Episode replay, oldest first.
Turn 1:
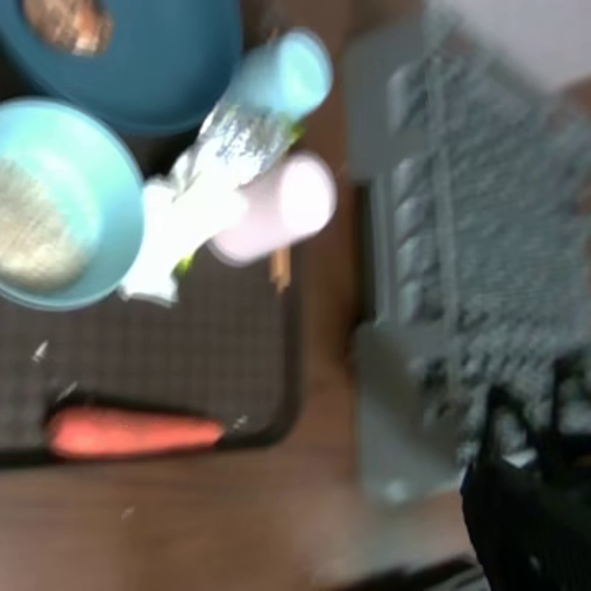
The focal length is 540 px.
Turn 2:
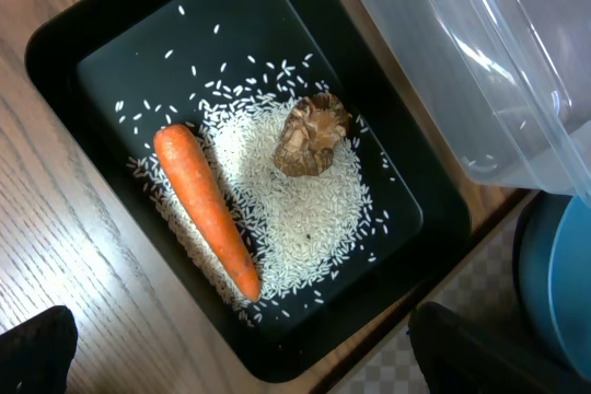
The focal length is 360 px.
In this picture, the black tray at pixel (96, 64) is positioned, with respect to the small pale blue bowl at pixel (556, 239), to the left.
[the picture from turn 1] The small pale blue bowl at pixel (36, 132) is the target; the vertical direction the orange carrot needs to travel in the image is up.
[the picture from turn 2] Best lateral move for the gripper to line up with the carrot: left.
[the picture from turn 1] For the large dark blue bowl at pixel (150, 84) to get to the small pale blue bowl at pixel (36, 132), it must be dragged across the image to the left.
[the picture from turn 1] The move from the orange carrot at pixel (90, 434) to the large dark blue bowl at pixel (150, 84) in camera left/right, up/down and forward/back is 0.026m right, 0.246m up and 0.081m forward.
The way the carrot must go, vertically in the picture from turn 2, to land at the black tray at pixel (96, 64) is up.
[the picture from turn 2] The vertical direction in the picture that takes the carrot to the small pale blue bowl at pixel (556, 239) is down.
